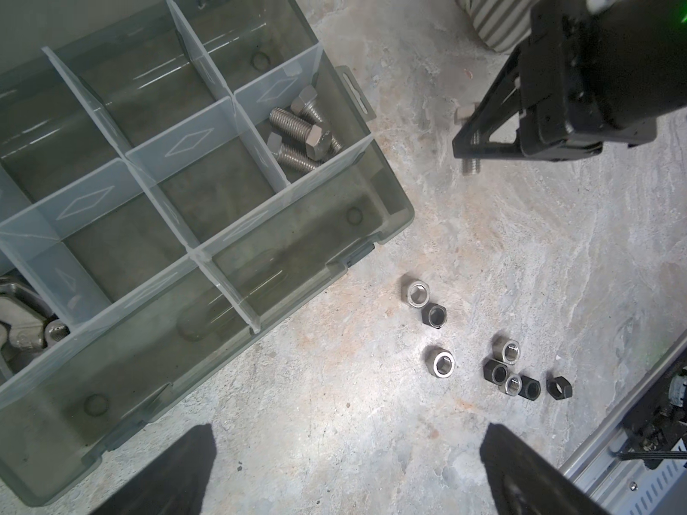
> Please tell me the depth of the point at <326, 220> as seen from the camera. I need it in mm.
Approximately 258 millimetres
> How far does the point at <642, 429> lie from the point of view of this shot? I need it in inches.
Approximately 13 inches
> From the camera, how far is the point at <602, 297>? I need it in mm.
Approximately 347 millimetres
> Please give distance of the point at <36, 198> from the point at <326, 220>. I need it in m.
Approximately 0.20 metres
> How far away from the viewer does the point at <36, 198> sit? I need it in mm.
Approximately 206 millimetres
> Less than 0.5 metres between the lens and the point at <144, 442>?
Yes
